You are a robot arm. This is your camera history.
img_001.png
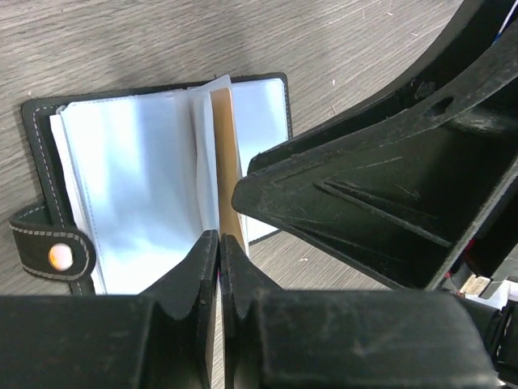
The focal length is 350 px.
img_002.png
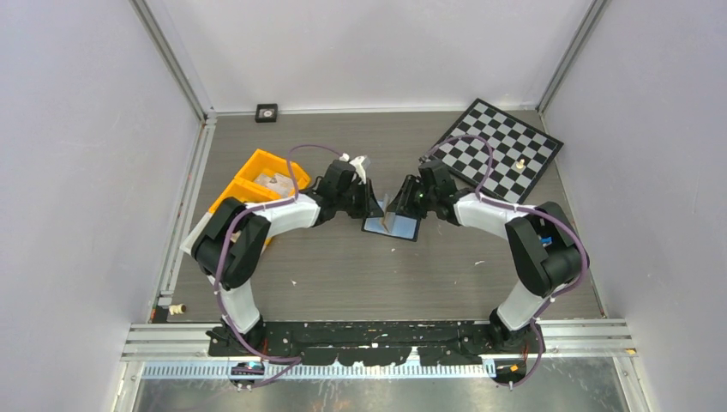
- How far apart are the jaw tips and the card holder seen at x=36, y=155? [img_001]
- 3.3 inches.
